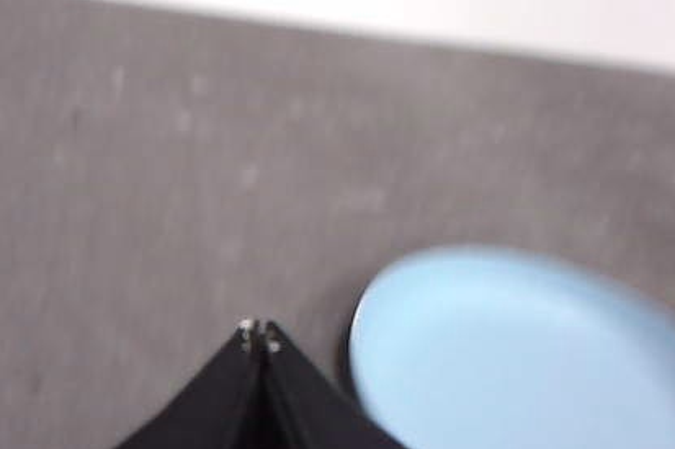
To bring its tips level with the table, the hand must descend 15 centimeters.
